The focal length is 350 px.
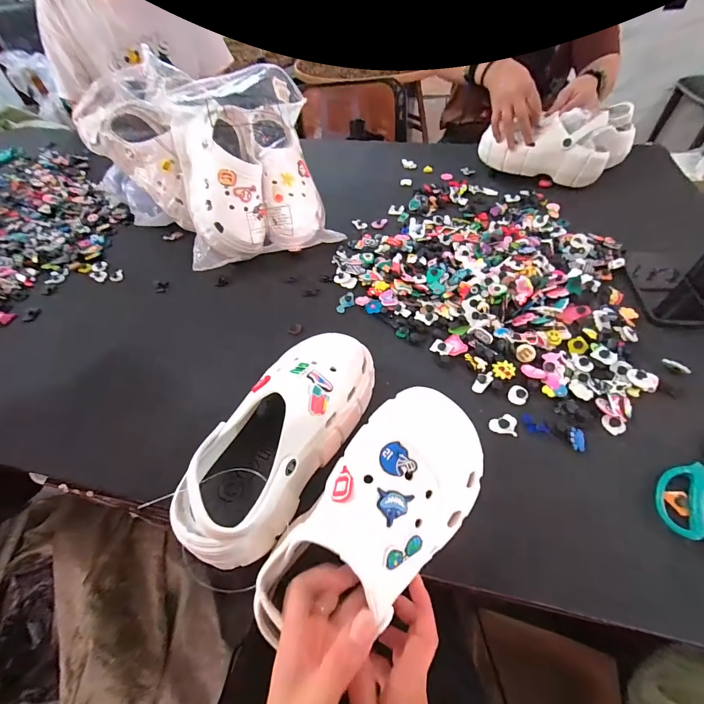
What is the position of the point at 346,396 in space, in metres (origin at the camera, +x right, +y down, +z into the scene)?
(-0.006, 0.048, 0.370)

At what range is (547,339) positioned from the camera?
1.532 ft

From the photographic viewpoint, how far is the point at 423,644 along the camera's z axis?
0.26 metres

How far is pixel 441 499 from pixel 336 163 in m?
0.81

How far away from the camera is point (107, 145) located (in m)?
0.61

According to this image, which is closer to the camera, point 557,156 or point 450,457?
point 450,457

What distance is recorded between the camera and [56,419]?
1.831 feet

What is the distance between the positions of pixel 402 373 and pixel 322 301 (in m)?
0.19

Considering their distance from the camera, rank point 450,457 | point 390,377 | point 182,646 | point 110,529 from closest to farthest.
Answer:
1. point 450,457
2. point 390,377
3. point 182,646
4. point 110,529

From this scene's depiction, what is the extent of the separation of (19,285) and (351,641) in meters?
0.77

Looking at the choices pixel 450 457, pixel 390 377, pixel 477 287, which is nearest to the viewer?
pixel 450 457

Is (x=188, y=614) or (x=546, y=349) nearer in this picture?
(x=546, y=349)

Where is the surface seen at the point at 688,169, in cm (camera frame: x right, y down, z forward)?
(112.0, -60.7, 115.2)

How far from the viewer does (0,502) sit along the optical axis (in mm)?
839

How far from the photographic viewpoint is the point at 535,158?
70.4cm

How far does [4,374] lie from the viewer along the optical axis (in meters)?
0.53

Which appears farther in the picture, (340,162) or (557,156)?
(340,162)

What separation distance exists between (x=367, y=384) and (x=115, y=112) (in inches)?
24.59

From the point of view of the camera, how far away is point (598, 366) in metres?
0.43

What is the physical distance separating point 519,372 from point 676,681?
35.0 cm

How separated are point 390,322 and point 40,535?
37.95 inches

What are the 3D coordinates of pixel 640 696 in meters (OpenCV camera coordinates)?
(0.319, 0.380, 0.382)

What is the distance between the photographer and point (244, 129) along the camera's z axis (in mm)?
586
